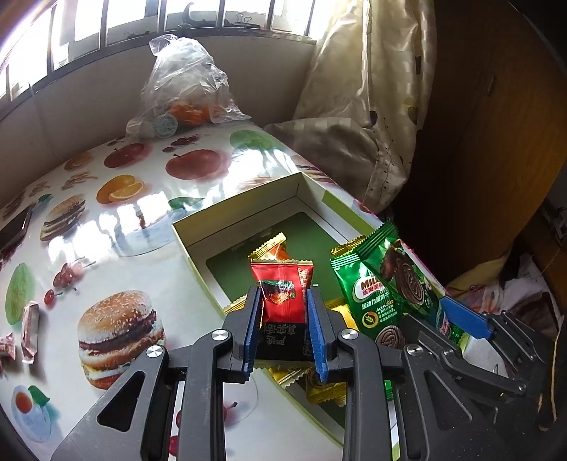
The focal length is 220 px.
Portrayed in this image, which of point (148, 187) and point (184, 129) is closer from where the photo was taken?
point (148, 187)

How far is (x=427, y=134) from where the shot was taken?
1.632ft

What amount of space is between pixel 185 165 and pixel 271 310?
0.254m

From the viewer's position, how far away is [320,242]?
213 mm

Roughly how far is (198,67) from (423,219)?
884 mm

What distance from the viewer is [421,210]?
0.742m

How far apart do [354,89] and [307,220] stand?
20.49 inches

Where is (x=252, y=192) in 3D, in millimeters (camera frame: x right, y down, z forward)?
(-27, -43, 201)

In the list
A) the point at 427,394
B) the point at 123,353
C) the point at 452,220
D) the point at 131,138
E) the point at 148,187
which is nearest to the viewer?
the point at 427,394

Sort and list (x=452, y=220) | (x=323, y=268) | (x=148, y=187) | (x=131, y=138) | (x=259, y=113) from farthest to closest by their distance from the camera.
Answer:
(x=452, y=220) → (x=259, y=113) → (x=131, y=138) → (x=148, y=187) → (x=323, y=268)

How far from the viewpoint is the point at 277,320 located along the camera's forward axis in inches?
4.24

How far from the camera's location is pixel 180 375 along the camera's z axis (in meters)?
0.063

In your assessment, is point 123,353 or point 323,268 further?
point 323,268

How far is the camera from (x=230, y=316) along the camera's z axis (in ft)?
0.303

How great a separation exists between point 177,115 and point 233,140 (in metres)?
0.124

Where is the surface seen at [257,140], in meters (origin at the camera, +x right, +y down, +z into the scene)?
(-0.042, -0.163, 0.337)

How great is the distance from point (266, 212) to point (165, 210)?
0.114 m

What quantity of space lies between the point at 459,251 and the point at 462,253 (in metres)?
0.015

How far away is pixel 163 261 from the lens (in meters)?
0.177

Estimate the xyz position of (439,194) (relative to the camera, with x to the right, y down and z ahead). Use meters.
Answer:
(0.605, -0.166, 0.664)

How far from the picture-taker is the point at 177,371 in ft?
0.204

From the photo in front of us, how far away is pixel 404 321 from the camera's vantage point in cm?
12.7

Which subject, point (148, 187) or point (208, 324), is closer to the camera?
point (208, 324)
